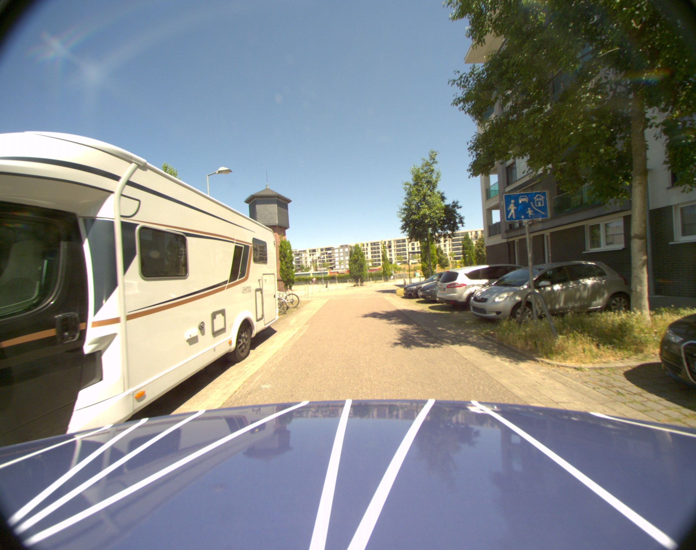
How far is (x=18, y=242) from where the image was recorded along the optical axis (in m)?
1.64

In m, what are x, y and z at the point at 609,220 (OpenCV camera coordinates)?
(10.57, -2.32, 9.92)

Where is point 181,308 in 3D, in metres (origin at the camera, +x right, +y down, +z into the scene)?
(-2.06, 0.38, 2.99)

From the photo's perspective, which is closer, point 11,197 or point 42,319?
point 11,197

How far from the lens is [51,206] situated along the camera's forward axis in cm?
174

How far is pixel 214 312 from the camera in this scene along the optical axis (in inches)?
146

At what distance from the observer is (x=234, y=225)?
4408 mm

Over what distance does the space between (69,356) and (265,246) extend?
434 centimetres

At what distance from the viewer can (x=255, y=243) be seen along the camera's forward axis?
538 centimetres

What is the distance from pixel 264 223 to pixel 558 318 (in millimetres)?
42911

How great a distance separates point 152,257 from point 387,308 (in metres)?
9.88

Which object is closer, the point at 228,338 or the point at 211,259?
the point at 211,259

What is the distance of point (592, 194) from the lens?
5.40 meters

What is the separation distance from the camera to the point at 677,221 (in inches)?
315

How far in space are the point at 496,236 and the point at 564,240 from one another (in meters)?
5.93

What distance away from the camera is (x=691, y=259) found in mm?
7648

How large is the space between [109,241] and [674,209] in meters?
14.1

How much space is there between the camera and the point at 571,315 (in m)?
6.12

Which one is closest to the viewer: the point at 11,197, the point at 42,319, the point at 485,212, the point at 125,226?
the point at 11,197

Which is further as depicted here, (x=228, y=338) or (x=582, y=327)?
(x=582, y=327)

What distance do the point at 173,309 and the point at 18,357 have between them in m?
1.36

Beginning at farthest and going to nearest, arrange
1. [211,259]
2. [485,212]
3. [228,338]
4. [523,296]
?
[485,212] > [523,296] > [228,338] > [211,259]

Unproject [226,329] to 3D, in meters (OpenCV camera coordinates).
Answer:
(-2.01, 0.84, 3.99)
